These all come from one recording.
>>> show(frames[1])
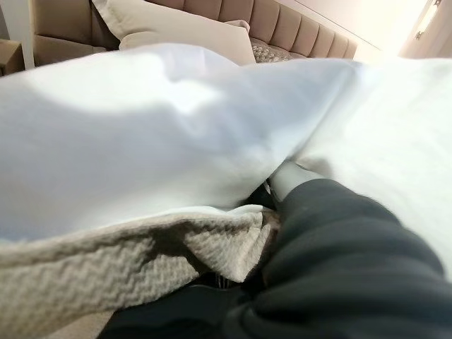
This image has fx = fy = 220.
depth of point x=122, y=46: 81.8 cm.
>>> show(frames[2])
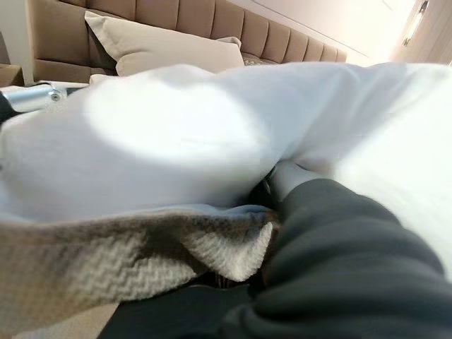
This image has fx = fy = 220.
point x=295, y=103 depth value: 8.3 cm.
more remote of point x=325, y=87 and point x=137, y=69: Point x=137, y=69.
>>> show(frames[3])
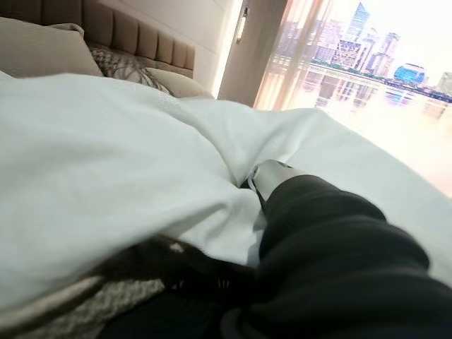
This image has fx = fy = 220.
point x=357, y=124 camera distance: 234.8 cm.
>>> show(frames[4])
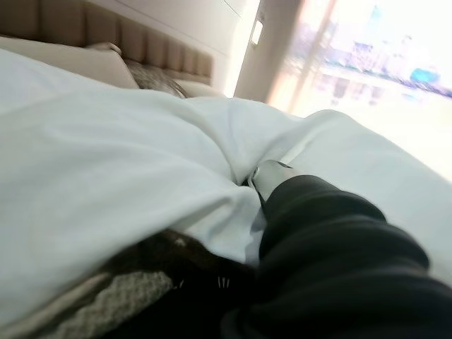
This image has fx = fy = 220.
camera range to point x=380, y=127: 235.4 cm.
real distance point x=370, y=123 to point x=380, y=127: 10.1 cm.
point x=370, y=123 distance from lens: 238.8 cm.
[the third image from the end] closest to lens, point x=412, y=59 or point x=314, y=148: Point x=314, y=148.
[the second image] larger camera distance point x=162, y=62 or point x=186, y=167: Point x=162, y=62.
